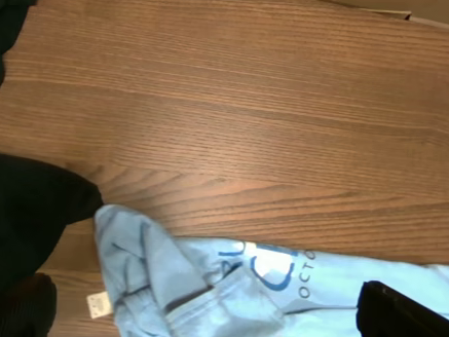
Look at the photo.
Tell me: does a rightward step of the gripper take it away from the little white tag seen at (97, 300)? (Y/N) Y
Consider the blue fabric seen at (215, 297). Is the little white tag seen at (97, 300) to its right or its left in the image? left
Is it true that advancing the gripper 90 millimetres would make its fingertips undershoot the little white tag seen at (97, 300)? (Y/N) Y
